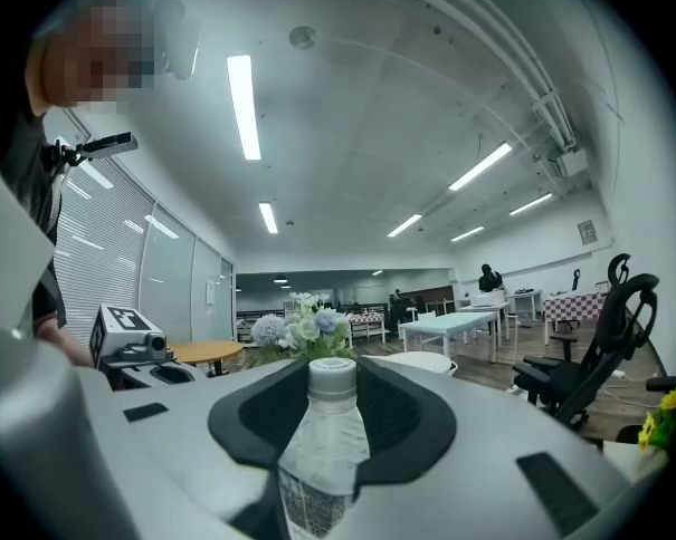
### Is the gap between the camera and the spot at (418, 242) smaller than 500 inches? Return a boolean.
true

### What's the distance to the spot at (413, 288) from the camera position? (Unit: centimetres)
604.3 centimetres

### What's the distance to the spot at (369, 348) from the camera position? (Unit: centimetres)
381.3 centimetres

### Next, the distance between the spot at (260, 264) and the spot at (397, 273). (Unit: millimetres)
4691 millimetres

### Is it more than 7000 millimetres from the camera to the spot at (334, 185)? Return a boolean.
false

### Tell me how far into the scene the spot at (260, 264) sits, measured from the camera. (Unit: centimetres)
482.8 centimetres

